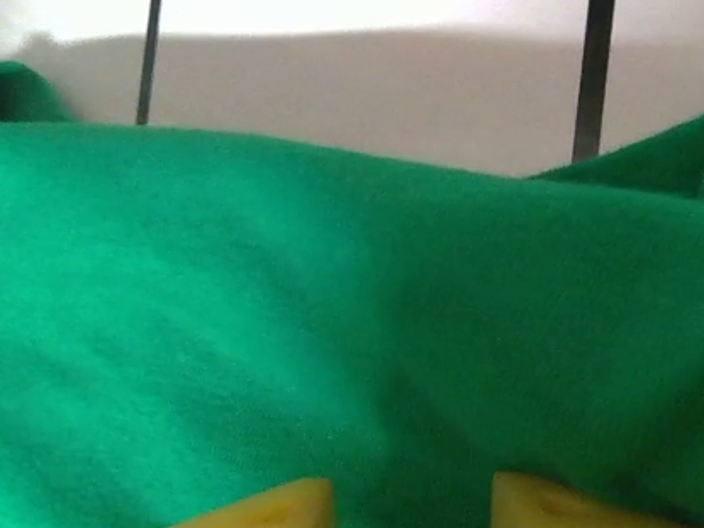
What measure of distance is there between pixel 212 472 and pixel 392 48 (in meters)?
0.079

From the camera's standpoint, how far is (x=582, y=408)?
7.9 centimetres

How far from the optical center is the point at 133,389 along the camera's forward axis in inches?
4.96

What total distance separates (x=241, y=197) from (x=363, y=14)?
0.042m

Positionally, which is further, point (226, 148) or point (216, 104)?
point (216, 104)

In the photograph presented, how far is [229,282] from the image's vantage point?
112mm

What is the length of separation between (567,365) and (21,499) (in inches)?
4.47

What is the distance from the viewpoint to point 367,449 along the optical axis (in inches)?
4.00

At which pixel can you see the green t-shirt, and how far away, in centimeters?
(282, 289), 10.7 centimeters

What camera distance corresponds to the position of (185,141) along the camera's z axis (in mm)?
114

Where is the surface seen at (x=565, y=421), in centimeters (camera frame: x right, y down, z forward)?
(2.6, 2.0, 8.1)

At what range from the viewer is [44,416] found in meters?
0.137

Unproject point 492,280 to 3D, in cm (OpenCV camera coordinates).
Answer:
(1.9, 0.2, 8.7)

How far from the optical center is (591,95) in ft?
0.320

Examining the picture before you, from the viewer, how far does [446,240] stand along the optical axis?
0.091 m

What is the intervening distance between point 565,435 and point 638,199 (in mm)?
30

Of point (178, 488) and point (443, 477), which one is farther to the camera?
point (178, 488)

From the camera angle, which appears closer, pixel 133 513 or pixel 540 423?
pixel 540 423
